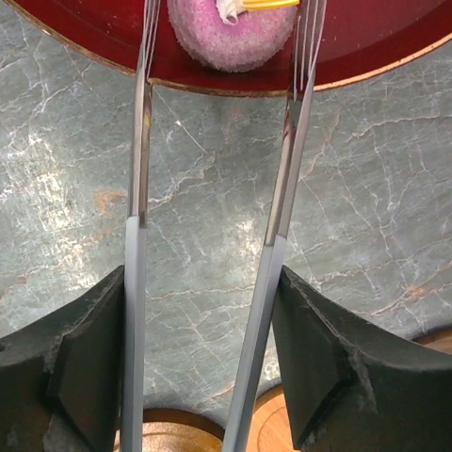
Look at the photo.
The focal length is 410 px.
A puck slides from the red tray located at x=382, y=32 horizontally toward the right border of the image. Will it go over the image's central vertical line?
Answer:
no
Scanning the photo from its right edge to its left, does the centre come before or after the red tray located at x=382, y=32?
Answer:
after
